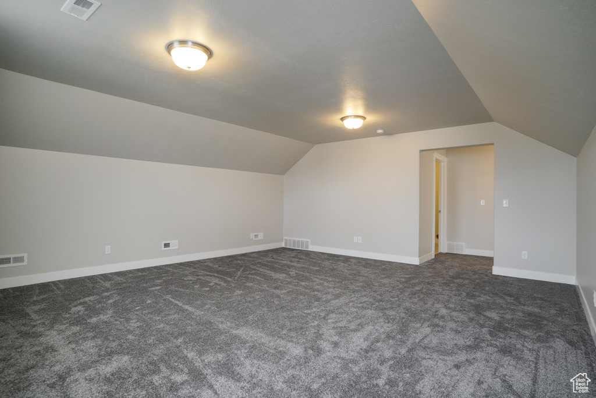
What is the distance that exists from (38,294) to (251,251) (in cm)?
390

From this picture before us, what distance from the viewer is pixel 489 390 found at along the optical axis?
6.24 feet

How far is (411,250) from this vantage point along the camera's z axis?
19.1ft

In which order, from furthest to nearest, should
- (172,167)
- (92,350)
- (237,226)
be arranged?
(237,226)
(172,167)
(92,350)

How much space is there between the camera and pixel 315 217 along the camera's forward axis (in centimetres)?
722

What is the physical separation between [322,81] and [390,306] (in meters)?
2.61

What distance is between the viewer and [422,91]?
11.9 ft

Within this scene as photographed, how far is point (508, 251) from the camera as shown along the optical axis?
4879 mm

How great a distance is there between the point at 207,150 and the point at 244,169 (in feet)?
3.93

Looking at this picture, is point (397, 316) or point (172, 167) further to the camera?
point (172, 167)

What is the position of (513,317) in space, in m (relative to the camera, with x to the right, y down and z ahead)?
(2.18, 1.21, 3.13)

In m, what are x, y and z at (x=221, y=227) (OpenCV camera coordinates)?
(-1.61, 0.59, 6.48)

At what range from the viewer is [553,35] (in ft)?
5.23

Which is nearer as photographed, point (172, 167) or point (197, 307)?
point (197, 307)

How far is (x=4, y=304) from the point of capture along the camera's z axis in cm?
339

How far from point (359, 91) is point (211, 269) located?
3.66m

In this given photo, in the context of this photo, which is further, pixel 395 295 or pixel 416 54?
pixel 395 295

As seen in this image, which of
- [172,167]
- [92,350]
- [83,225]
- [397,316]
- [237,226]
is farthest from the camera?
[237,226]

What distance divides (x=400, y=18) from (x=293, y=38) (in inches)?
31.8

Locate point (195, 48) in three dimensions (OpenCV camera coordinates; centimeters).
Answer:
(-86, -127, 259)

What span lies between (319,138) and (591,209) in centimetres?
449

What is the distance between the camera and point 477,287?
426 centimetres

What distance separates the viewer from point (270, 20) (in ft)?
7.29
